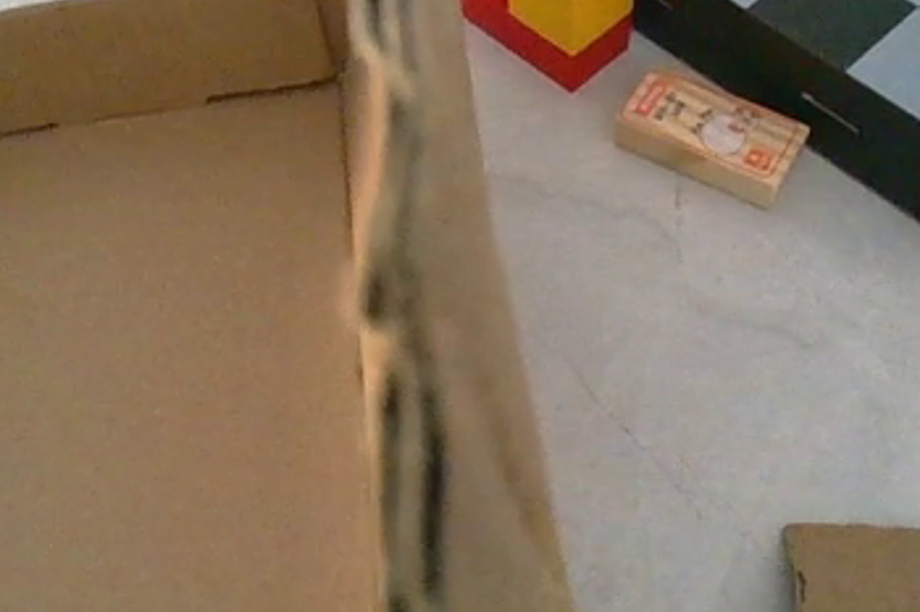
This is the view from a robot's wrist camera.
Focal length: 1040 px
For the small printed block seen at column 732, row 145, the width is 1.2in.
At its longest, the small printed block seen at column 732, row 145 measures roughly 2.3in.
